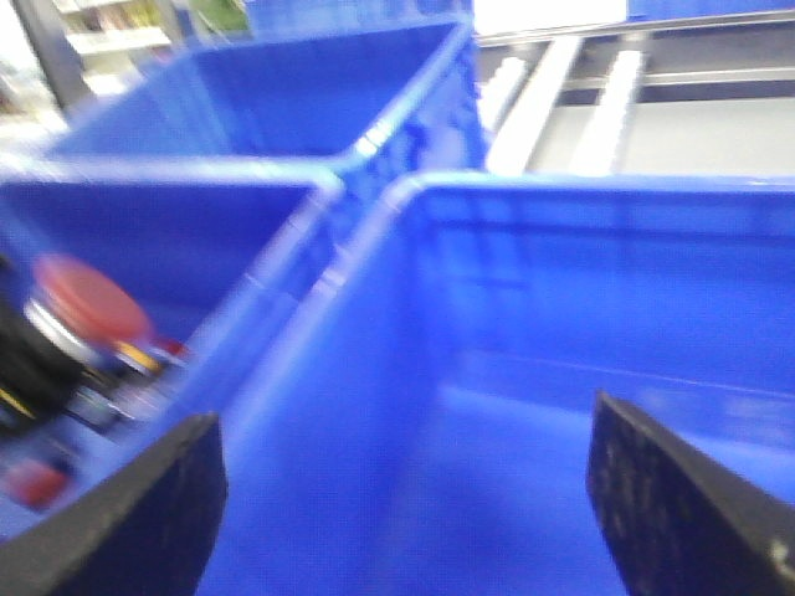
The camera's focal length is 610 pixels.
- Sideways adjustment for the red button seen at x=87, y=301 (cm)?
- Best guess: 11.2 centimetres left.
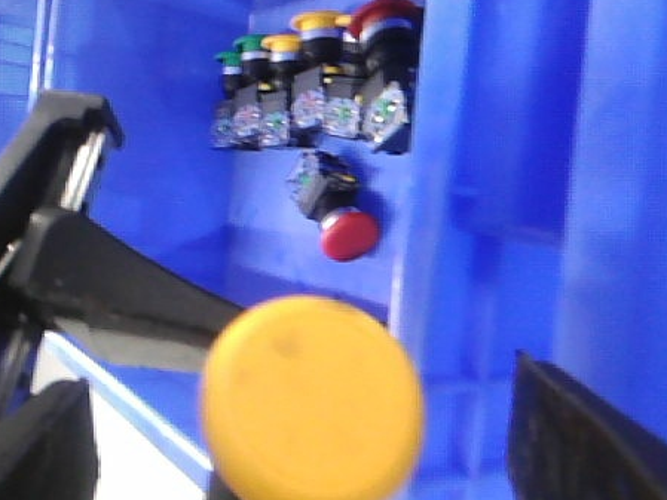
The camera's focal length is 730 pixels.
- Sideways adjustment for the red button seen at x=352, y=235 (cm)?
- Best guess: 3.5 centimetres right.
